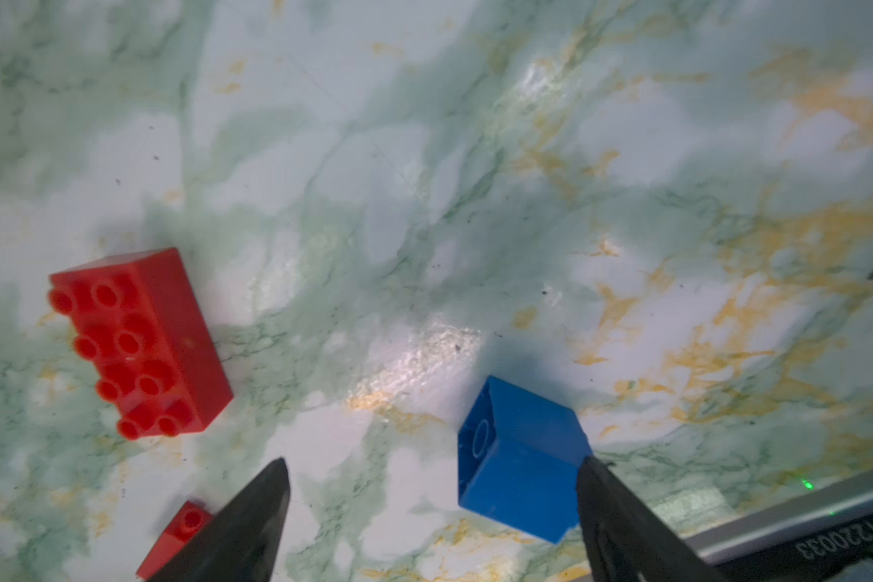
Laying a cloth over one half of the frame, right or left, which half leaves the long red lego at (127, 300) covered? Left
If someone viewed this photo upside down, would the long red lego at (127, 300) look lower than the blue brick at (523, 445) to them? Yes
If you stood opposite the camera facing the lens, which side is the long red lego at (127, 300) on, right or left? Right
